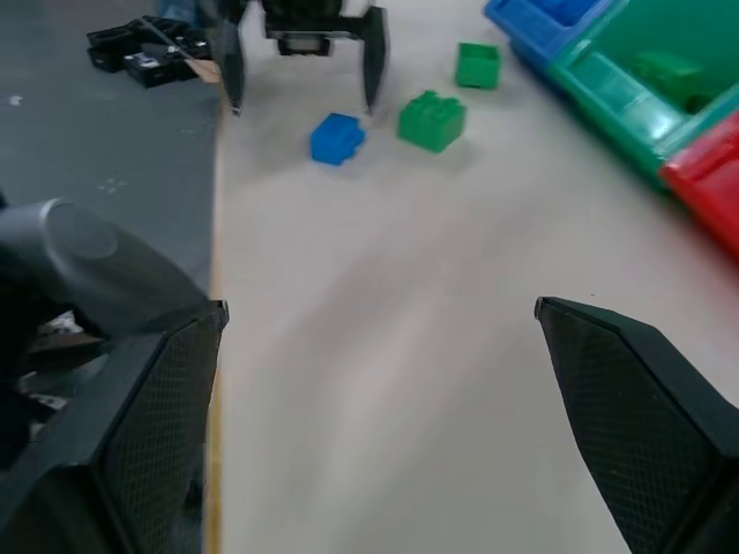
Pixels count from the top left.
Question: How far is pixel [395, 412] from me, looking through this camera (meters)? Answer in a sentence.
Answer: The depth of pixel [395, 412] is 0.159 meters.

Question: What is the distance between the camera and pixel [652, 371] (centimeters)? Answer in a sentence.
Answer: In camera coordinates, pixel [652, 371] has a depth of 6.7 centimeters.

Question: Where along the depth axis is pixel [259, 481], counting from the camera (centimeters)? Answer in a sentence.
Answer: In camera coordinates, pixel [259, 481] has a depth of 14.2 centimeters.

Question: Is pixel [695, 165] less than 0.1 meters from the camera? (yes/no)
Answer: No.

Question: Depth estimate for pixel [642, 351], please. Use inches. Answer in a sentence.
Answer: Pixel [642, 351] sits 2.8 inches from the camera.

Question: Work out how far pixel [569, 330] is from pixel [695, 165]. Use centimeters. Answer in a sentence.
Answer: Pixel [569, 330] and pixel [695, 165] sit about 17.6 centimeters from each other.

